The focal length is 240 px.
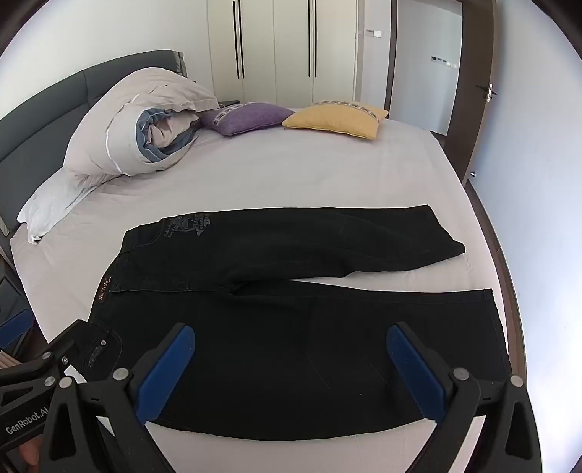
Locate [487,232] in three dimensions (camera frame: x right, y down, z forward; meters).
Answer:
(1.448, -0.066, 1.290)

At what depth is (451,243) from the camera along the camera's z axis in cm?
41.8

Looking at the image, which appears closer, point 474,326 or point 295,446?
point 295,446

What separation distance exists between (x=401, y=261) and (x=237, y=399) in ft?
1.147

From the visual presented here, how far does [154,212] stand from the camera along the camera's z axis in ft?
2.072

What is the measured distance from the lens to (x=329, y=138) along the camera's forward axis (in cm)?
94.3

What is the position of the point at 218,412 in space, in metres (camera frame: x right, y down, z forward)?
(-0.093, 0.220, 0.224)

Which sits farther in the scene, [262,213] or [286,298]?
[262,213]

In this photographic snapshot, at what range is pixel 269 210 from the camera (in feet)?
1.704

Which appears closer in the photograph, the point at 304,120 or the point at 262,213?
the point at 262,213

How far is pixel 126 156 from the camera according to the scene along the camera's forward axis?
0.701m

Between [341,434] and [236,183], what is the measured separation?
2.215 ft

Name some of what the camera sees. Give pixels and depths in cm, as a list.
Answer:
- rolled quilt (136, 124): 64.2 cm
- yellow cushion (335, 118): 97.1 cm
- bed (328, 174): 70.3 cm
- purple cushion (247, 118): 104.2 cm
- pants (289, 335): 30.5 cm

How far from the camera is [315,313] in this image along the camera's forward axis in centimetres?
32.3

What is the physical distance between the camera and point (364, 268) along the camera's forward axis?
1.257 ft

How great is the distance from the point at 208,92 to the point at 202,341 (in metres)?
1.375

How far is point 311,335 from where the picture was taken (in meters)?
0.302

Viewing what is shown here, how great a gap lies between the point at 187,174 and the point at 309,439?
0.850m
